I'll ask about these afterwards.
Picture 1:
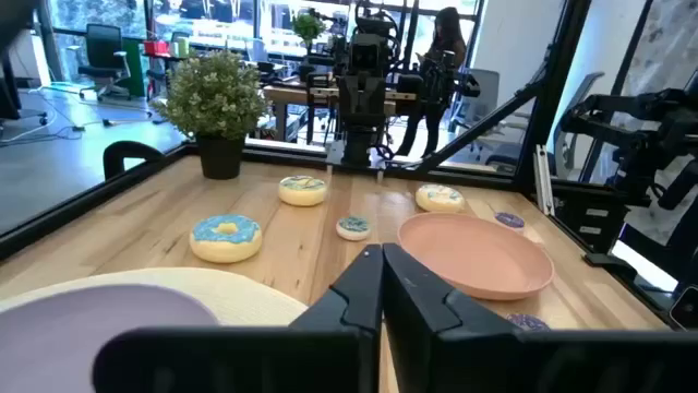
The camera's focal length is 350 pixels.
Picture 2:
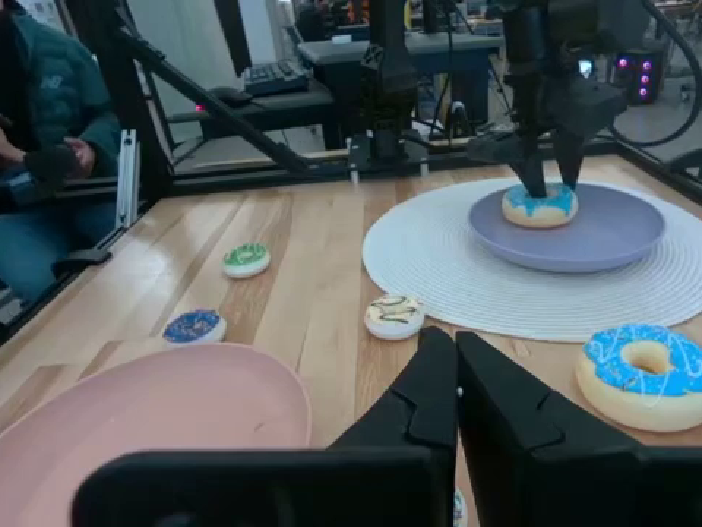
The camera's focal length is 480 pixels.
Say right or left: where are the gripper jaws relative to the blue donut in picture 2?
Left
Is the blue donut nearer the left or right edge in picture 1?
Left
